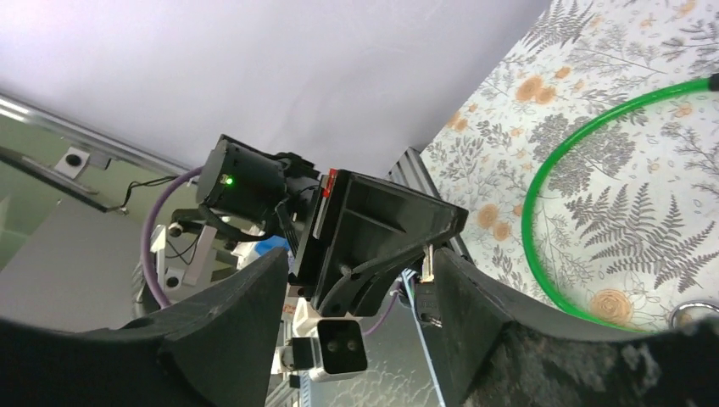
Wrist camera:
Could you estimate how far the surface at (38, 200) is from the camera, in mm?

about 2600 mm

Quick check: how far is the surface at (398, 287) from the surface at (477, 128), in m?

about 0.319 m

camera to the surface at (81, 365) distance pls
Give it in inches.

about 1.7 in

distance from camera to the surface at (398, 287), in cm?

about 66.5 cm

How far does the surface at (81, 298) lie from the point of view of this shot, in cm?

about 191.5 cm

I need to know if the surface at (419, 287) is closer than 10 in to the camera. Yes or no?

no

